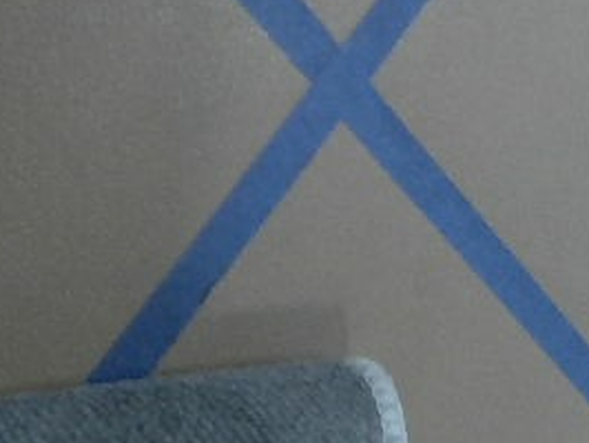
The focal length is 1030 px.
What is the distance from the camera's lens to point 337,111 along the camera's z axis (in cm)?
20.5

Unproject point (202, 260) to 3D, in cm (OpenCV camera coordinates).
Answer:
(-1.7, 0.7, 19.3)

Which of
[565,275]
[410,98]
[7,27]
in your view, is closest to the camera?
[7,27]

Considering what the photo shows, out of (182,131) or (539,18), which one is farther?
(539,18)

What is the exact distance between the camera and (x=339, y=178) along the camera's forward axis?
20.8cm

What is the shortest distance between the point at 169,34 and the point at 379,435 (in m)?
0.090

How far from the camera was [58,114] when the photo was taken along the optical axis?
0.173 meters

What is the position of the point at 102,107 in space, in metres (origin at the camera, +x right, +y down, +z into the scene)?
(-0.033, -0.020, 0.178)

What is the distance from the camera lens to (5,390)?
0.176 meters

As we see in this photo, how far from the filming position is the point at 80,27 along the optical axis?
0.568 ft

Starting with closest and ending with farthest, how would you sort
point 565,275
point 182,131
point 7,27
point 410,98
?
point 7,27 < point 182,131 < point 410,98 < point 565,275

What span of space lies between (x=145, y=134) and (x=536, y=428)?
12.9 centimetres

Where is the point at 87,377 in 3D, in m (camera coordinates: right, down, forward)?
(-0.037, 0.028, 0.184)

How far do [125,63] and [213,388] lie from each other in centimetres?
6.1

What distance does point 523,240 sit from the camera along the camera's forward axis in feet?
0.788

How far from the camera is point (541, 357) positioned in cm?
25.0

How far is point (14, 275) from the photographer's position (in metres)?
0.174

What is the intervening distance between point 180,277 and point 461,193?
2.77 inches

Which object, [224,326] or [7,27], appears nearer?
[7,27]

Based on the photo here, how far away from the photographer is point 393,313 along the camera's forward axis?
222 millimetres

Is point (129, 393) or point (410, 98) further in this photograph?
point (410, 98)

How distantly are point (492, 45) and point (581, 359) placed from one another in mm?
85

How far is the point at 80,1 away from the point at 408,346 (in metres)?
0.103
